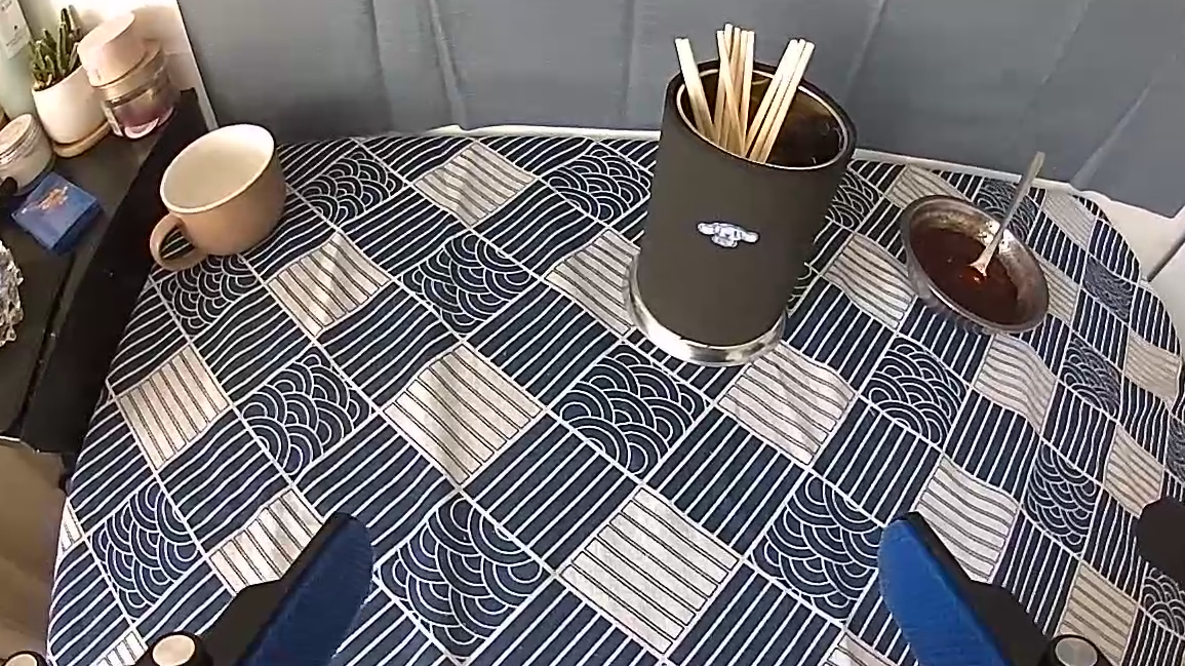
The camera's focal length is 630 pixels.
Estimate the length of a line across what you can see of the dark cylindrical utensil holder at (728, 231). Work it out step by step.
True size ~ 9.7 cm
Opposite edges: (649, 203), (815, 234)
Size in the image = sqrt((815 - 649)**2 + (234 - 203)**2) = 169 px
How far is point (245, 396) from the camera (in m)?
0.36
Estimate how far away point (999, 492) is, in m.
0.38
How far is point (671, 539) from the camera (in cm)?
34.5
